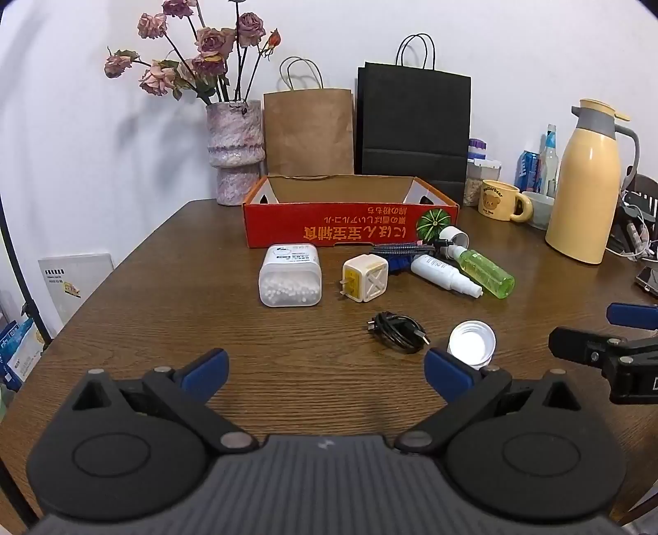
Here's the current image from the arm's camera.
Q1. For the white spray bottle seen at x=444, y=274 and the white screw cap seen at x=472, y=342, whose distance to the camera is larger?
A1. The white spray bottle

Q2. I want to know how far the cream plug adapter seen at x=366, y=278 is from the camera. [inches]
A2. 12.5 inches

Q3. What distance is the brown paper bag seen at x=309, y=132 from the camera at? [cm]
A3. 64.3 centimetres

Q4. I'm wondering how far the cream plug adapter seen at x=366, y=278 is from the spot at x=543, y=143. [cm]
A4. 84.8 centimetres

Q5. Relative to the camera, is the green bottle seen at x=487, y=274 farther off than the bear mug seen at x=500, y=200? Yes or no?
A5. No

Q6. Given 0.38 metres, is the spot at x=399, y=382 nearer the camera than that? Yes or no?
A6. Yes

